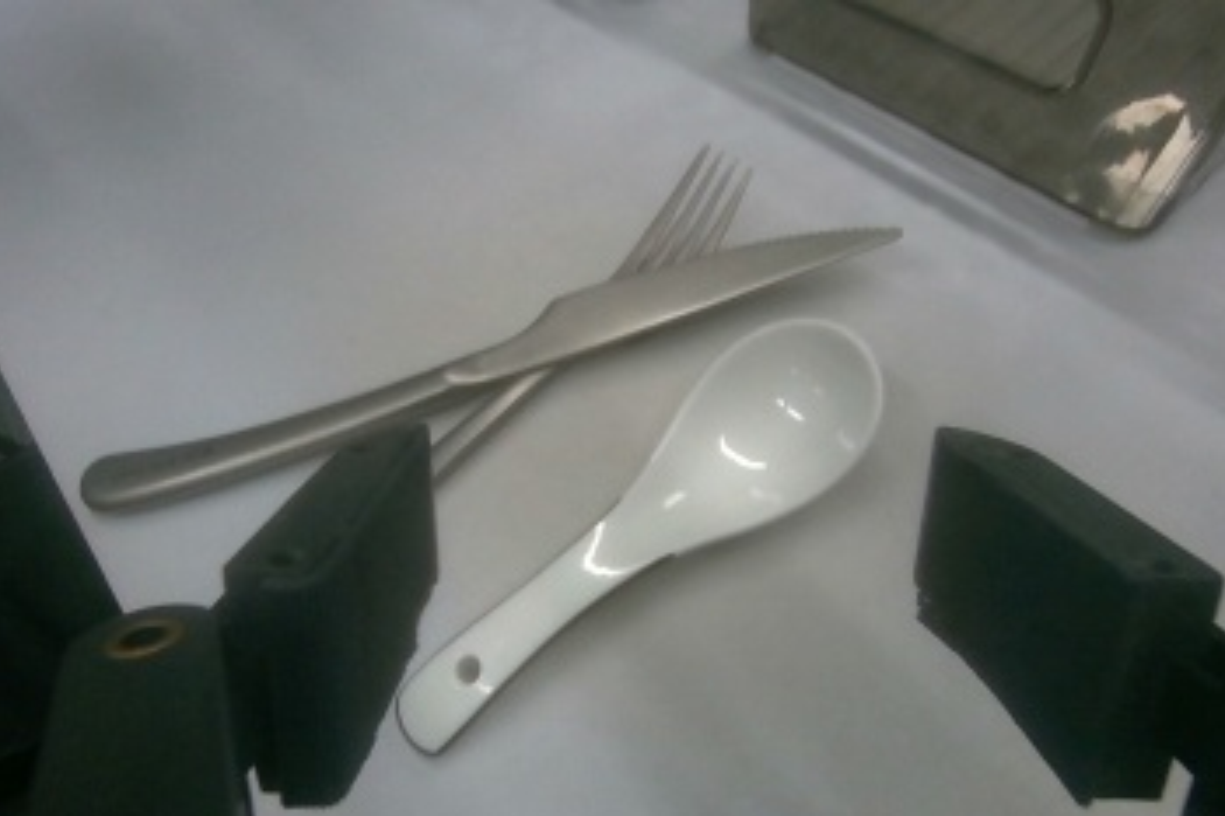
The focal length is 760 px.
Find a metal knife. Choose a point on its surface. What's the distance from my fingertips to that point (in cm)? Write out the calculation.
Where the fingertips would meet: at (668, 464), depth ≈ 11.2 cm
Metal knife: at (600, 313), depth ≈ 20.9 cm
Forward = object depth - fingertip depth = 20.9 - 11.2 = 9.7 cm
Right of the fingertips ≈ -1.1 cm
Down from the fingertips ≈ -3.6 cm
Total distance = √(forward² + right² + down²) = √(9.7² + (-1.1)² + (-3.6)²) = 10.4 cm
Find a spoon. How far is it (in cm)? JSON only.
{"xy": [771, 429], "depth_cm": 18.1}
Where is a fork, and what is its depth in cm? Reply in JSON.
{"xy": [684, 236], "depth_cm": 23.2}
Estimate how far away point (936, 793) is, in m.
0.151
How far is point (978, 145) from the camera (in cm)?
22.9
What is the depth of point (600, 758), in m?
0.161
